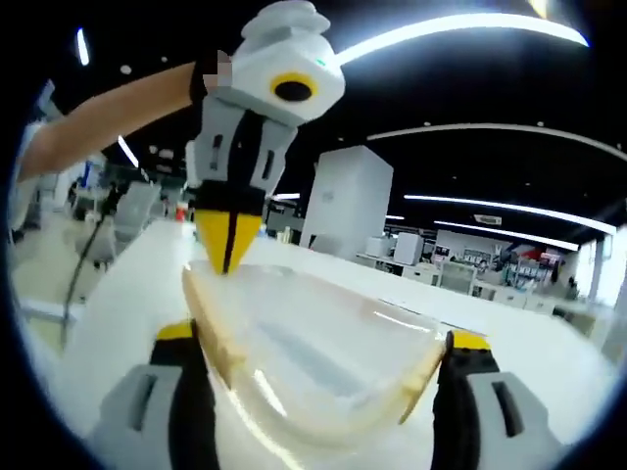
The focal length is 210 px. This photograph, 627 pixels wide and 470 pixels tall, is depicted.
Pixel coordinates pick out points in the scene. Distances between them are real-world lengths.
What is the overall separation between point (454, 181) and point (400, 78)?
273.9cm

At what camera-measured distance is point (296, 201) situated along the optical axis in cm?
452.5

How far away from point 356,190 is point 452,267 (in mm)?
1803

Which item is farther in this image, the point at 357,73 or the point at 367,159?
the point at 367,159

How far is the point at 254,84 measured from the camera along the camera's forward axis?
85 mm

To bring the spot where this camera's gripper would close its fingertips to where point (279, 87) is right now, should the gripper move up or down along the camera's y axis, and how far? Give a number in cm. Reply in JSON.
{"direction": "up", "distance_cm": 14.0}

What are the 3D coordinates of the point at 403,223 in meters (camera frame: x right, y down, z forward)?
(2.139, -0.383, 5.349)

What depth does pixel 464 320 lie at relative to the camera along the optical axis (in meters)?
0.387

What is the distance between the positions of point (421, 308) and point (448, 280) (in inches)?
74.45

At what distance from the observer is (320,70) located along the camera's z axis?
0.282 ft

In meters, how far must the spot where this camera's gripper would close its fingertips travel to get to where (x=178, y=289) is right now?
0.267

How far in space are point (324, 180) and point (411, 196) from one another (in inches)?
88.21

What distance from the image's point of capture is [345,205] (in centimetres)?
312.8

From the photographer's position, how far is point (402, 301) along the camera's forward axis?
1.707 feet

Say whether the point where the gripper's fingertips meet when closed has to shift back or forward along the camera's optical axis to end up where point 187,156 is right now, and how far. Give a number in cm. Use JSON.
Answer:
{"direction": "back", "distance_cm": 2.8}

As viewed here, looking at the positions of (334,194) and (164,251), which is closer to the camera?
(164,251)

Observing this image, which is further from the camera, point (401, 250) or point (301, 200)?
point (301, 200)

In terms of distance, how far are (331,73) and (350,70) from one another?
2476 millimetres

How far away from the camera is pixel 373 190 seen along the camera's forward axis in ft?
11.092

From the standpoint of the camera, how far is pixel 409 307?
1.511 ft

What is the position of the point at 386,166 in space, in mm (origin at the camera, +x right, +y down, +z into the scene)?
(1163, -1335, 3612)

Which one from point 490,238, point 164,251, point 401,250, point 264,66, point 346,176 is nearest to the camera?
point 264,66

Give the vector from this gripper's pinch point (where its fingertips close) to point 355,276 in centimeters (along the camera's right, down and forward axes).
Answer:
(10.8, 9.7, 66.4)

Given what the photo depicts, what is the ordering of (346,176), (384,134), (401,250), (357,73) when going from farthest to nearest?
(346,176)
(384,134)
(401,250)
(357,73)

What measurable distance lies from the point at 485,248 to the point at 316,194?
4736mm

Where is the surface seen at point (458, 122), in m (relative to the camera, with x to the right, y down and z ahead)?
(1.772, -1.518, 1.982)

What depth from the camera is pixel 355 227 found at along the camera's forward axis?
3116mm
